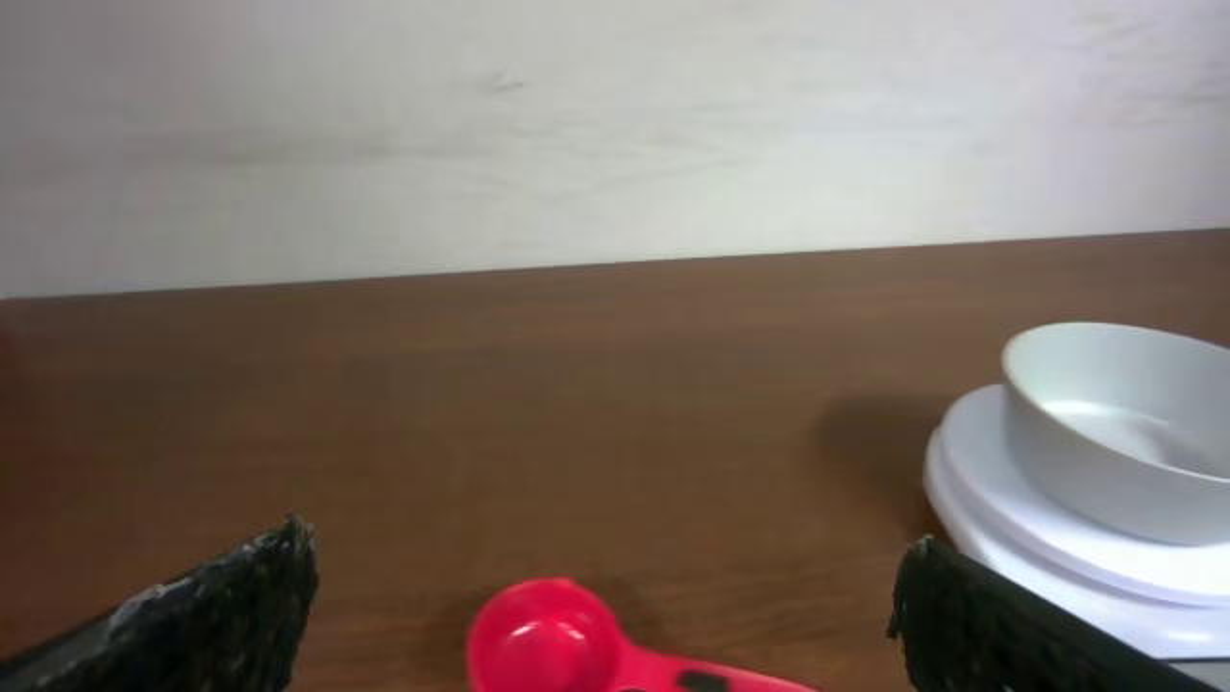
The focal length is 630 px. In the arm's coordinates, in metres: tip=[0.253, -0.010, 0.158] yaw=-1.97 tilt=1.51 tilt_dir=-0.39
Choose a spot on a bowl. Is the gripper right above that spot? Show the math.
Bowl: at (1117, 425)
Spot straight below the gripper: below the picture
Gap right in the picture ≈ 0.250 m
Gap up in the picture ≈ 0.189 m
Picture right, in the arm's axes = (cos(yaw), sin(yaw)) = (cos(-1.97), sin(-1.97)) = (-0.389, -0.921)
Picture up, in the arm's axes = (-sin(yaw), cos(yaw)) = (0.921, -0.389)
Move = gap right * picture right + gap up * picture up = 0.250 * (-0.389, -0.921) + 0.189 * (0.921, -0.389) = (0.077, -0.304) m
Target = tip + move = (0.253, -0.010) + (0.077, -0.304) = (0.330, -0.314) m
Length of the move = sqrt(0.077^2 + (-0.304)^2) = 0.314 m
Lined up (within 0.02 m)? 0.314 >= 0.02, so no
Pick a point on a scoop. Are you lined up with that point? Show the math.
Scoop: at (548, 644)
Spot straight below the gripper: below the picture
Gap right in the picture ≈ -0.035 m
Gap up in the picture ≈ 0.095 m
Picture right, in the arm's axes = (cos(yaw), sin(yaw)) = (cos(-1.97), sin(-1.97)) = (-0.389, -0.921)
Picture up, in the arm's axes = (-sin(yaw), cos(yaw)) = (0.921, -0.389)
Move = gap right * picture right + gap up * picture up = -0.035 * (-0.389, -0.921) + 0.095 * (0.921, -0.389) = (0.101, -0.005) m
Target = tip + move = (0.253, -0.010) + (0.101, -0.005) = (0.354, -0.015) m
Length of the move = sqrt(0.101^2 + (-0.005)^2) = 0.101 m
Lined up (within 0.02 m)? 0.101 >= 0.02, so no
